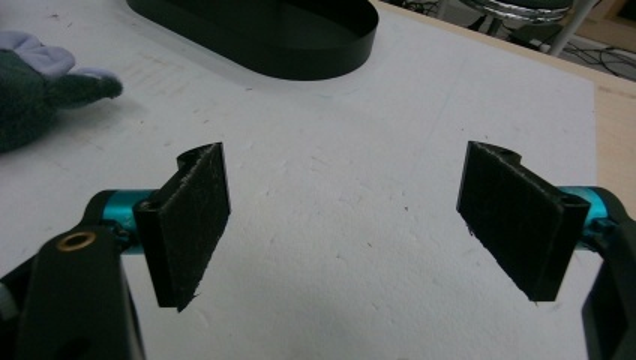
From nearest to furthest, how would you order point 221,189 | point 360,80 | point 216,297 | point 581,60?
1. point 221,189
2. point 216,297
3. point 360,80
4. point 581,60

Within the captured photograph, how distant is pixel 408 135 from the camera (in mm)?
250

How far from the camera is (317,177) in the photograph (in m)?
0.214

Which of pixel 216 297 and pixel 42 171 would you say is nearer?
pixel 216 297

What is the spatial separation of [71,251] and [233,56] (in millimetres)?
257

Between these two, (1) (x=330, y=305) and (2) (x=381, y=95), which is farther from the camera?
(2) (x=381, y=95)

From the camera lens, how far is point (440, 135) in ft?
0.832

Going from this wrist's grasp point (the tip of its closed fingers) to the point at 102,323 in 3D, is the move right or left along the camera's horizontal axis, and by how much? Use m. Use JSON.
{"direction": "left", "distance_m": 0.042}

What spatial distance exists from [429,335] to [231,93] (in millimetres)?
218

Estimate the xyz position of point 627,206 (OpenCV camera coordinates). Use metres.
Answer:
(0.215, 0.019, 0.225)

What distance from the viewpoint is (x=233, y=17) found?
1.140 ft

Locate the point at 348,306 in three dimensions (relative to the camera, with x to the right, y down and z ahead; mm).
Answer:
(16, 63, 162)

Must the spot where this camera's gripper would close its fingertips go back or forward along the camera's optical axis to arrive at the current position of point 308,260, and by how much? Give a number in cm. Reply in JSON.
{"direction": "forward", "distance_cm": 6.4}

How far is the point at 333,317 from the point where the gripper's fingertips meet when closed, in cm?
7.6

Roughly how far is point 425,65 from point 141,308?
30.8 cm

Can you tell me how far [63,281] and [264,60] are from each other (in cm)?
24.7

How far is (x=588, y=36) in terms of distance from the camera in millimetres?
2039

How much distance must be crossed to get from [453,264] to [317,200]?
87 millimetres

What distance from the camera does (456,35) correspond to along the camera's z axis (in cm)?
37.3

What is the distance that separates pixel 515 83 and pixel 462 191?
268 millimetres

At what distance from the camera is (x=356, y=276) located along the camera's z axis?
17.2 cm

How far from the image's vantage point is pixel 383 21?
37.6 cm

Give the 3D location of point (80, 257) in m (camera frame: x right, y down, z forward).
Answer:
(-0.046, 0.015, 0.062)

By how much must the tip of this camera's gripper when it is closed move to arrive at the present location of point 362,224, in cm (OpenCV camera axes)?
(1.8, 2.0, 8.2)

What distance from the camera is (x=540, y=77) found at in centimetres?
32.9

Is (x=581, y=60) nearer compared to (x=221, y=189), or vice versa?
(x=221, y=189)

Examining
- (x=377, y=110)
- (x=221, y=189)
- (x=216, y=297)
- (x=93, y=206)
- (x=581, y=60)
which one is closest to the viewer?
(x=93, y=206)
